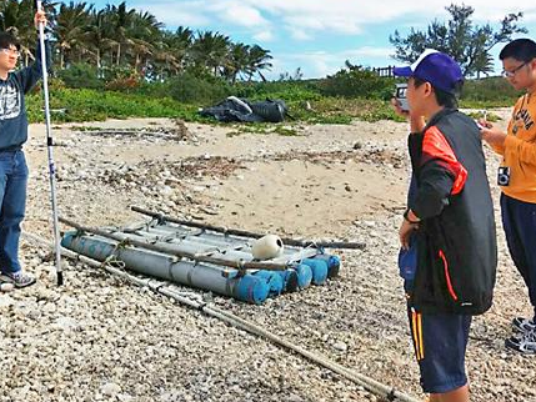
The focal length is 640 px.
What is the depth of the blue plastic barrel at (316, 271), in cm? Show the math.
Edge pixels: (314, 258), (314, 285)
Actual size ~ 21.0 cm
Size in pixels = 285 - 258 = 27 px
Distance from the camera = focal length * actual size / size in pixels = 640 * 21.0 / 27 = 497.8 cm
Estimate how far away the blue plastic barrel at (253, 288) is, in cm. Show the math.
Edge pixels: (232, 288), (269, 288)
Actual size ~ 25.7 cm
Size in pixels = 269 - 232 = 37 px
Distance from the camera = focal length * actual size / size in pixels = 640 * 25.7 / 37 = 444.5 cm
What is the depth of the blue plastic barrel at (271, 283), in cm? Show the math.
Edge pixels: (256, 275), (282, 275)
Actual size ~ 18.6 cm
Size in pixels = 282 - 256 = 26 px
Distance from the camera = focal length * actual size / size in pixels = 640 * 18.6 / 26 = 457.8 cm
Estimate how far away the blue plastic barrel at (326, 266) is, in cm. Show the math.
Edge pixels: (310, 260), (340, 260)
Actual size ~ 24.3 cm
Size in pixels = 340 - 310 = 30 px
Distance from the camera = focal length * actual size / size in pixels = 640 * 24.3 / 30 = 518.4 cm
